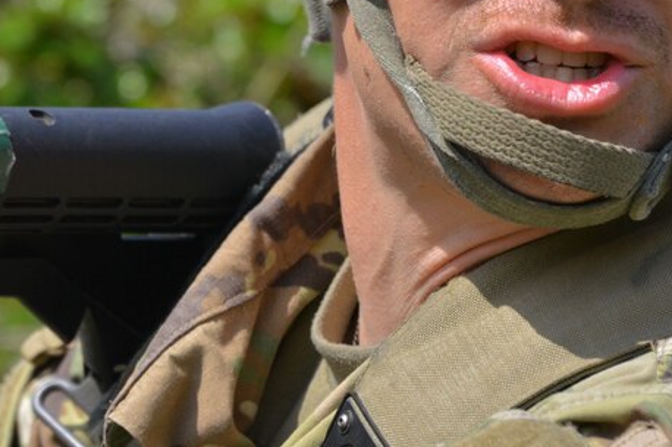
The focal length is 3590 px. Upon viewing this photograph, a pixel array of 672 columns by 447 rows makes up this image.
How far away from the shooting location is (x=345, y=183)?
17.7 ft

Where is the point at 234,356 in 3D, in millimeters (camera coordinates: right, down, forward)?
(-153, 201, 5414)

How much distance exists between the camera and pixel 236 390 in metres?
5.41

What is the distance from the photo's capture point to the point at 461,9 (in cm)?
462

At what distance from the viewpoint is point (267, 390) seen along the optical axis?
555 cm

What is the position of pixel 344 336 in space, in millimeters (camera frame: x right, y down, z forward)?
(12, 173, 5514)

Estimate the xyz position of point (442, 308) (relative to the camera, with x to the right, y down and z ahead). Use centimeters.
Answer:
(14, 11, 468)

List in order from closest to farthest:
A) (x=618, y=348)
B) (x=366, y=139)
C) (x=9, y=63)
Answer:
(x=618, y=348) < (x=366, y=139) < (x=9, y=63)

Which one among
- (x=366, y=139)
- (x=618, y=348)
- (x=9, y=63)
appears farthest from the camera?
(x=9, y=63)

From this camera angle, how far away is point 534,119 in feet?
14.7

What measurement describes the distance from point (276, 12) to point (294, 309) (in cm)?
560

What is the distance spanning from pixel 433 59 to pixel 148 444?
0.90 metres

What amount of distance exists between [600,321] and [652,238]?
0.74 ft

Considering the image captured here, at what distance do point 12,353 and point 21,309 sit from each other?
14cm

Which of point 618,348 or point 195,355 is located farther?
point 195,355

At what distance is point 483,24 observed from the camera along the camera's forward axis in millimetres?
4573

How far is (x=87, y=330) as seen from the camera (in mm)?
6047

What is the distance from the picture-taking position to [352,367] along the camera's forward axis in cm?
511

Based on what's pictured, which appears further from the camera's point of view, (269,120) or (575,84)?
(269,120)

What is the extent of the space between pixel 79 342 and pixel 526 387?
1.93 m

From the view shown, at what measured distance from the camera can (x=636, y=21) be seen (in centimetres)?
447

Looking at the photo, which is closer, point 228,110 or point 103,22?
point 228,110

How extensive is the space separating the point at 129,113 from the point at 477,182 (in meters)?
1.29
